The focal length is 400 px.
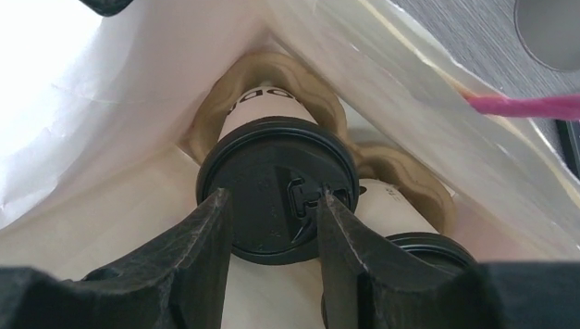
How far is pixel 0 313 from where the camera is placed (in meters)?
0.032

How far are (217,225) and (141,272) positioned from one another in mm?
40

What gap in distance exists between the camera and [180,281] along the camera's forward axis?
0.074 m

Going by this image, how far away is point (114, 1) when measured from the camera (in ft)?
0.239

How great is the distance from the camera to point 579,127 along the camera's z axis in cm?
36.8

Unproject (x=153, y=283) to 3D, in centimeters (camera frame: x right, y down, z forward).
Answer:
(-2.3, 2.0, 6.6)

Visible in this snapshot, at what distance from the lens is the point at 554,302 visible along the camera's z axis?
0.109 ft

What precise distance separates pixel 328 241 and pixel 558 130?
1.195 ft

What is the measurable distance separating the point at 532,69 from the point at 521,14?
0.172ft

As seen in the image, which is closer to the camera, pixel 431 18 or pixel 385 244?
pixel 385 244

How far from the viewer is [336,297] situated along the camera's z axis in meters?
0.100

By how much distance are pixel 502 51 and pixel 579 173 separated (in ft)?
0.433

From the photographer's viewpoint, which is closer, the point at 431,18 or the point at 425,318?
the point at 425,318

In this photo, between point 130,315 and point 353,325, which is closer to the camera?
point 130,315

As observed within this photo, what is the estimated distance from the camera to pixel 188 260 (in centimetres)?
8.4

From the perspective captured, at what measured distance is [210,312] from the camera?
0.103 meters

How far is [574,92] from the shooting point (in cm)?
39.5

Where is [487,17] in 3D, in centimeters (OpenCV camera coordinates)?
(18.7, -13.9, 37.5)

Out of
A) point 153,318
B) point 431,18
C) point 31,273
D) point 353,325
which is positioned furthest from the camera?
point 431,18

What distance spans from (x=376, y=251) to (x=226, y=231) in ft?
0.188

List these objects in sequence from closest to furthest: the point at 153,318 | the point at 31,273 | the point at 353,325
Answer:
the point at 31,273, the point at 153,318, the point at 353,325

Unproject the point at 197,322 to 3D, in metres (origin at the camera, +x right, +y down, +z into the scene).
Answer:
(-0.020, 0.034, 0.087)

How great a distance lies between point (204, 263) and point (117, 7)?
0.194 ft
